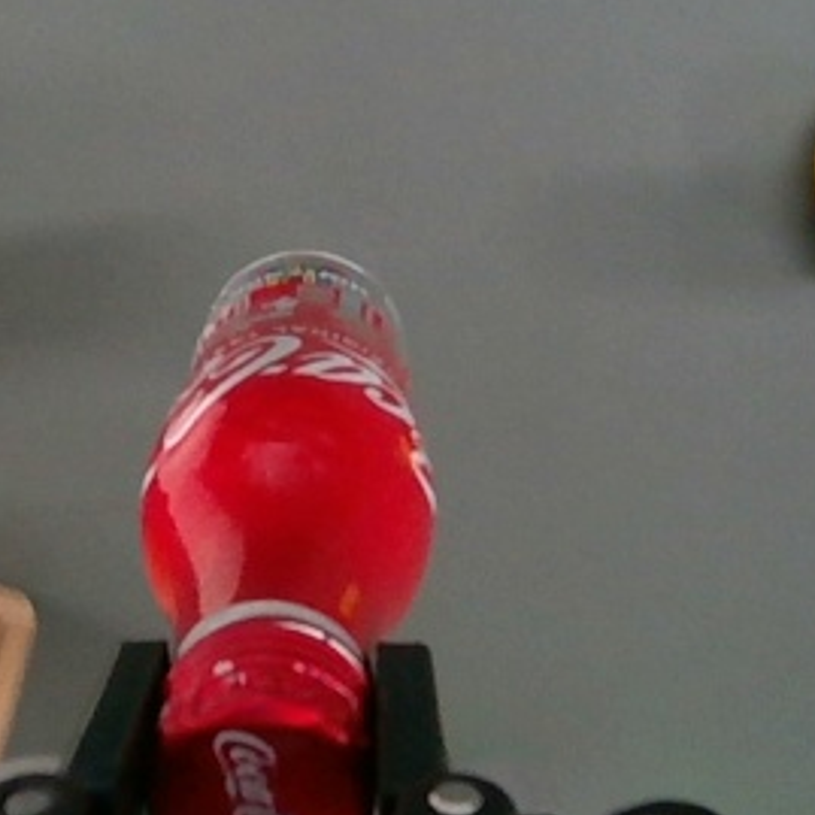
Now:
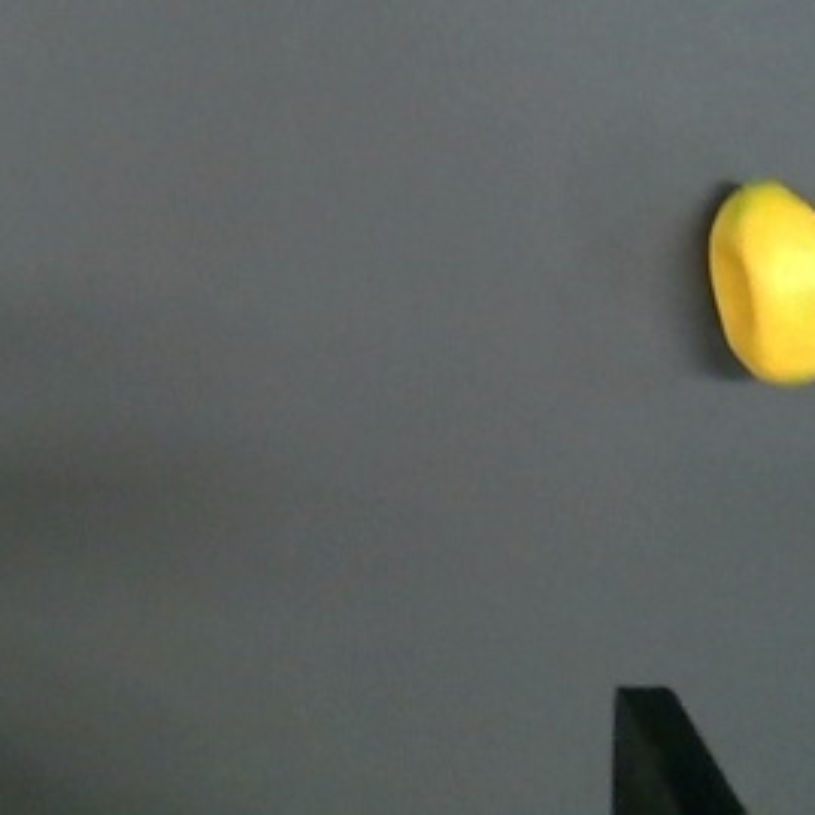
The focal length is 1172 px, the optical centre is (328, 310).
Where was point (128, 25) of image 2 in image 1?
[256, 7]
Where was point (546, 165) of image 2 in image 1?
[664, 100]
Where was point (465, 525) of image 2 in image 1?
[595, 433]
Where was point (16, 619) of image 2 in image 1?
hidden
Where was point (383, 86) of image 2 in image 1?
[505, 41]
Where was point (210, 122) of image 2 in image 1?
[341, 92]
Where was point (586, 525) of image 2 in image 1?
[706, 422]
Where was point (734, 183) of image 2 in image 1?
out of view
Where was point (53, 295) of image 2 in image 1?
[202, 267]
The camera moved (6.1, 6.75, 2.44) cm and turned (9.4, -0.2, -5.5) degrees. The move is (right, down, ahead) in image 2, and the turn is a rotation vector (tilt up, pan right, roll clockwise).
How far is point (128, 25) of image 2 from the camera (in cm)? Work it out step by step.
In image 1: (256, 7)
Lens distortion: small
Corrected for the turn = (256, 7) rotated by (-9.4, 0.2, 5.5) degrees = (282, 200)
Disparity in y = 200 - 25 = 175 px
Pixels from centre = 200 - 310 = -110 px
Depth = (focal length · move down - pixels from centre · move ahead) / disparity = (1172 · 6.75 - (-110) · 2.44) / 175 = (7911 - (-268.4)) / 175 = 8179.4 / 175 = 46.7 cm
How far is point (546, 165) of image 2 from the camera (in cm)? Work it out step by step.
In image 1: (664, 100)
Lens distortion: small
Corrected for the turn = (664, 100) rotated by (-9.4, 0.2, 5.5) degrees = (673, 327)
Disparity in y = 327 - 165 = 162 px
Pixels from centre = 327 - 310 = 17 px
Depth = (focal length · move down - pixels from centre · move ahead) / disparity = (1172 · 6.75 - 17 · 2.44) / 162 = (7911 - 41.48) / 162 = 7869.52 / 162 = 48.6 cm
